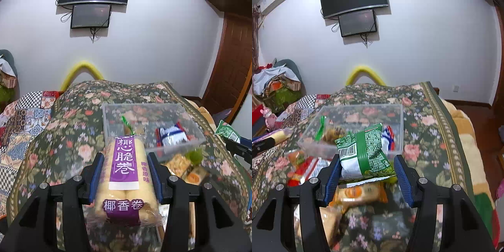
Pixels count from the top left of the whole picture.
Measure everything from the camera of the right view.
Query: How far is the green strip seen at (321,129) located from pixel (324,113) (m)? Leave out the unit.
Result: 0.108
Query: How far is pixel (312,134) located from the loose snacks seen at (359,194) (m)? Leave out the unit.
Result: 0.219
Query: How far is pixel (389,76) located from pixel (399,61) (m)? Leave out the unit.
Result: 0.226
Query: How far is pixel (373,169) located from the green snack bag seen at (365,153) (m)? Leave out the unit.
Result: 0.016
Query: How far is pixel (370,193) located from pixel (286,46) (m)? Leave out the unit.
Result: 1.977
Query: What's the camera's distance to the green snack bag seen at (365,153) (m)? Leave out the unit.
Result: 0.100
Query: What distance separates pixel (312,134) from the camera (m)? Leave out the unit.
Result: 0.305
